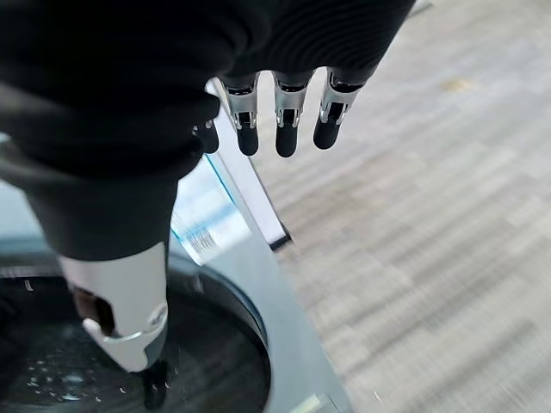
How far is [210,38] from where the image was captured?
5.0 cm

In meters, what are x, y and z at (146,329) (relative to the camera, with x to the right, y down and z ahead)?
(-0.044, 0.042, 0.103)

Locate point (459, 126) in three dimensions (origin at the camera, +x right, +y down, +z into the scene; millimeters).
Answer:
(830, -390, 1141)

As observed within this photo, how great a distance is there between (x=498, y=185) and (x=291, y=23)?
109.0 cm

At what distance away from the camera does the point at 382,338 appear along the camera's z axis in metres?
0.660

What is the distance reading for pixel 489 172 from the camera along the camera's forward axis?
0.908 m

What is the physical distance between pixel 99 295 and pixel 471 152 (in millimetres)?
1265

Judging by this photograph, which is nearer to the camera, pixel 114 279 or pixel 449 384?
pixel 114 279

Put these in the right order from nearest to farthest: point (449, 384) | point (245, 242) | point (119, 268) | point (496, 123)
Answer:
point (119, 268) → point (245, 242) → point (449, 384) → point (496, 123)

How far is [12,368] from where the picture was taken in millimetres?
268

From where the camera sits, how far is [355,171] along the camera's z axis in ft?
3.931

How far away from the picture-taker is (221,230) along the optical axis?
0.277 m

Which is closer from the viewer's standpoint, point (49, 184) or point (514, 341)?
point (49, 184)

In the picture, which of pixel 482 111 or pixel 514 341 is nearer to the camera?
pixel 514 341

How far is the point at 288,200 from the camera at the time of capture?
4.033 feet

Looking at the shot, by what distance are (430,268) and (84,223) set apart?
86.3 centimetres

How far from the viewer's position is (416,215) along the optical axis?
89.3 centimetres

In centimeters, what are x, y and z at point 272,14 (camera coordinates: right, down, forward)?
(0.2, -4.6, 6.0)

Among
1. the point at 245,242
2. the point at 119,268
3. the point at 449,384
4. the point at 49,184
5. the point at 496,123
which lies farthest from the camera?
the point at 496,123

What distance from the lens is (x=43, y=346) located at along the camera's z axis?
267mm

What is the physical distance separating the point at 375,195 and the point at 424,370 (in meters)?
0.616

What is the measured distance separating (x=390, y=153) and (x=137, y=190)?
1.308 metres

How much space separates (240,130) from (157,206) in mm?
110
